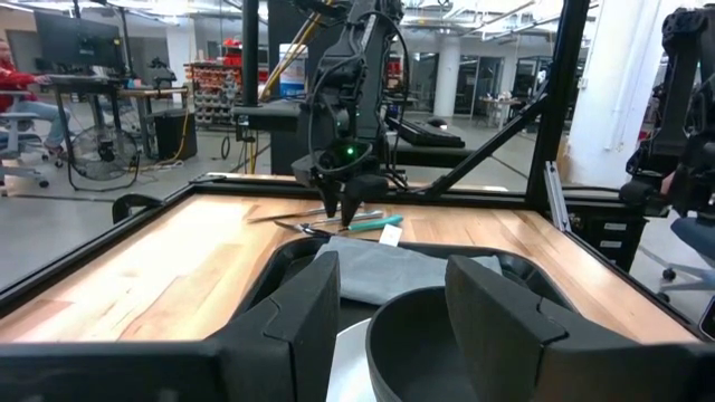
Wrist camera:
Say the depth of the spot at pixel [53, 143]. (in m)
3.54
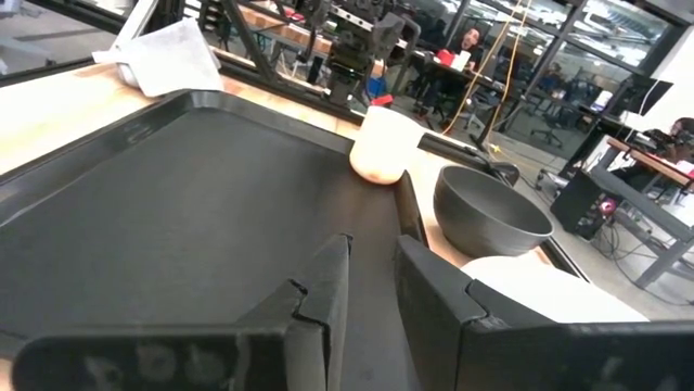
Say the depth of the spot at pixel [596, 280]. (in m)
2.68
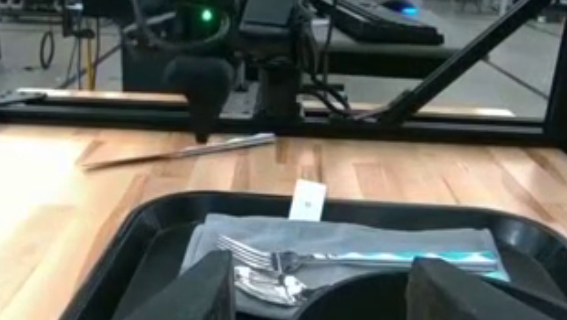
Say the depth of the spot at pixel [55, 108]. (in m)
0.78
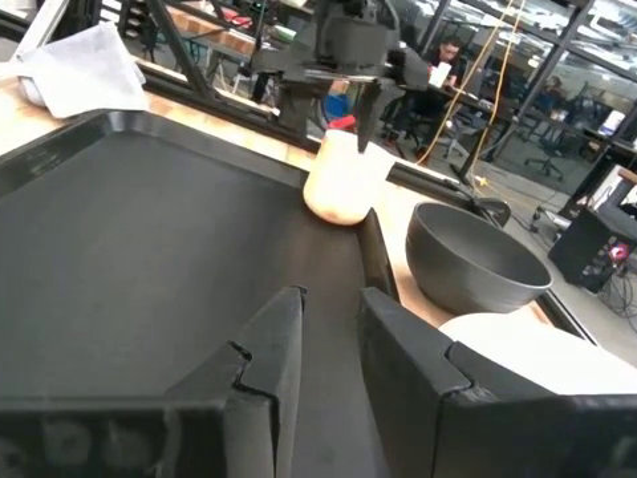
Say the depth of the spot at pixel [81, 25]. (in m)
0.65
